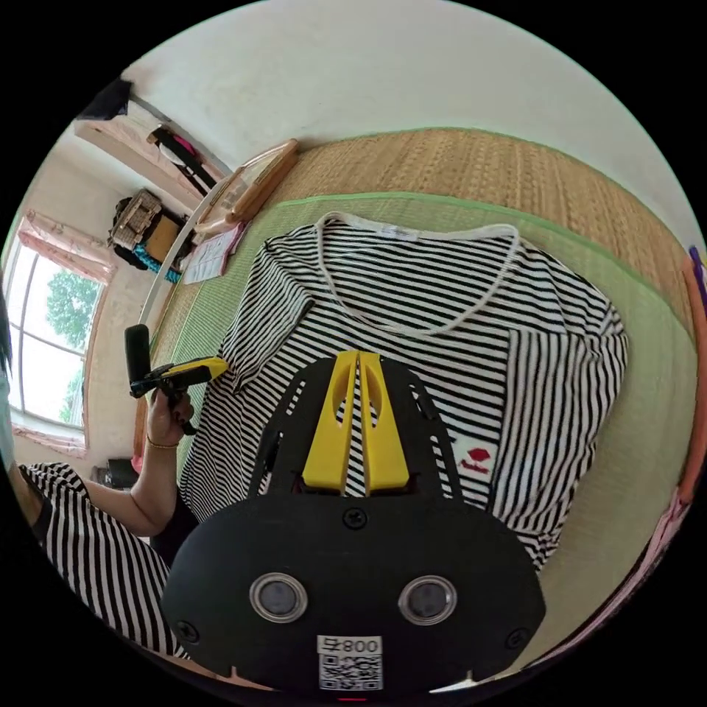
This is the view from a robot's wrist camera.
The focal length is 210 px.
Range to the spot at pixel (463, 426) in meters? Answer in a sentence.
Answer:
Its depth is about 0.192 m.
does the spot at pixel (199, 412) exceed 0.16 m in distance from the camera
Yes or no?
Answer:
yes
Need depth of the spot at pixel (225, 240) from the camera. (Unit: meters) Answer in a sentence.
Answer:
Its depth is about 0.506 m.
